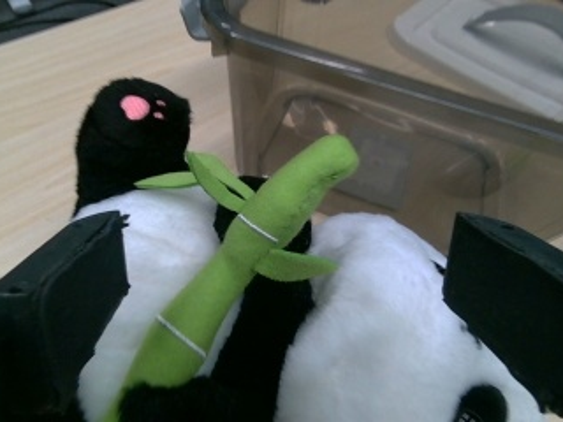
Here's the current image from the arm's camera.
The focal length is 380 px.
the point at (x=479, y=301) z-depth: 9 centimetres.
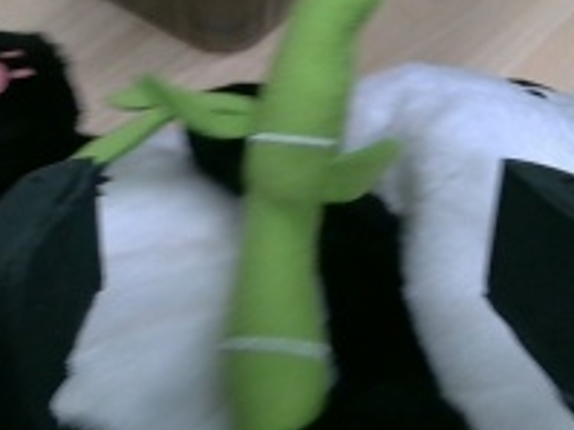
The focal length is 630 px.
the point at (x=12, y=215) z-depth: 8 centimetres.
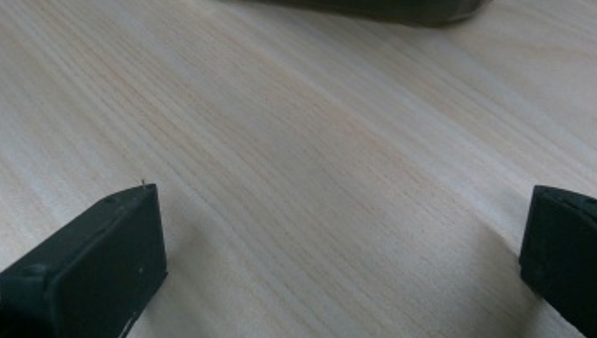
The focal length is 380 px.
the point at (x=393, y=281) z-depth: 10 centimetres.
